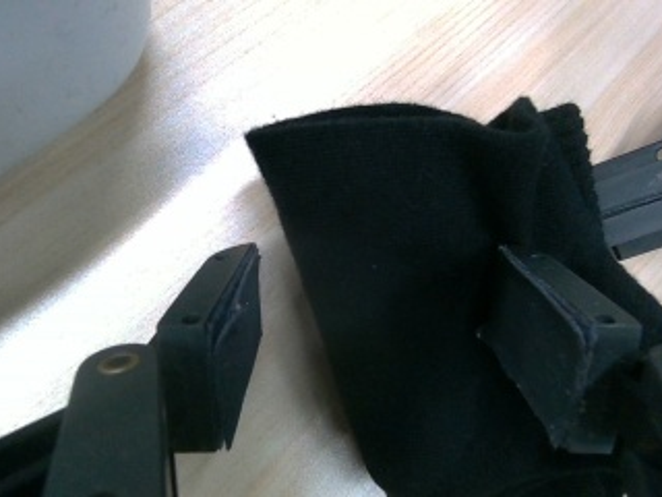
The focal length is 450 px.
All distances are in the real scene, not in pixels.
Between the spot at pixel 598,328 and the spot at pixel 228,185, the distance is 3.4 inches.
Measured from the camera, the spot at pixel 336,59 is 5.1 inches away.
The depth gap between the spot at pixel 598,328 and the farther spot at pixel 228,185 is 2.0 inches.
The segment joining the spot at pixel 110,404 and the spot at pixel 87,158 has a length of 2.8 inches.
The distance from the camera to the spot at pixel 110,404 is 2.2 inches.
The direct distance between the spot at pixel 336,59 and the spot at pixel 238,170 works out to 1.8 inches.
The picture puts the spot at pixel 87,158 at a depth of 4.2 inches.
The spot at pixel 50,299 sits 3.9 inches from the camera.
